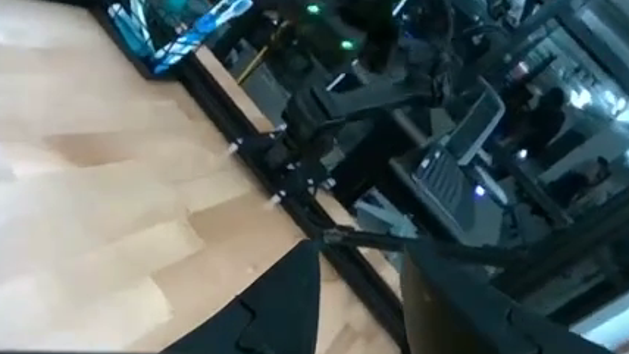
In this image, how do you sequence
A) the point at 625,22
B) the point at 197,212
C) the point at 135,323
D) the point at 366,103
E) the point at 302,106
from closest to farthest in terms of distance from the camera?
the point at 135,323 < the point at 197,212 < the point at 302,106 < the point at 366,103 < the point at 625,22

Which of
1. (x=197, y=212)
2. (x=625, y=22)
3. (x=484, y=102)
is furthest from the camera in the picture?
(x=625, y=22)

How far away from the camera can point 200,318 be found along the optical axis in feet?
1.595

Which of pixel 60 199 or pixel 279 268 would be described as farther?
pixel 60 199

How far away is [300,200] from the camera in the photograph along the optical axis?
763 millimetres

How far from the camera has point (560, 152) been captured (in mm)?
3246

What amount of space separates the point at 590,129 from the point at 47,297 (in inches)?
136.64

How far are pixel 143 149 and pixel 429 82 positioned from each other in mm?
488

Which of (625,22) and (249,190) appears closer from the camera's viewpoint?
(249,190)

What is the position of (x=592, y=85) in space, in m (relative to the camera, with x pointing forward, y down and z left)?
(3.107, -0.600, -1.833)

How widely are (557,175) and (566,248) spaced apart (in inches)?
118.01

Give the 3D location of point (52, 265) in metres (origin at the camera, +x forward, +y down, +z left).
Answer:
(0.408, 0.076, 0.227)

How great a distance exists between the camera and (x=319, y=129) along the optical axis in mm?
699

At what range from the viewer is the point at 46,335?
36.5 centimetres

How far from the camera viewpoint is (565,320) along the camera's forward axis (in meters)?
3.300

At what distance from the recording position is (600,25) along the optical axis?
10.131ft

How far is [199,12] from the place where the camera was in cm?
73.6

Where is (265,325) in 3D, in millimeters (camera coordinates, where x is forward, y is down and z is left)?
(66, 21, 7)

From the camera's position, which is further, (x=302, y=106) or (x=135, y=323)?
(x=302, y=106)

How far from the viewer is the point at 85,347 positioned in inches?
15.00

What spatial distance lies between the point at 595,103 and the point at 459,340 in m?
3.588

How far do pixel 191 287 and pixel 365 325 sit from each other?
0.296 metres

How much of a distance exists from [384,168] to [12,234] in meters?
0.866
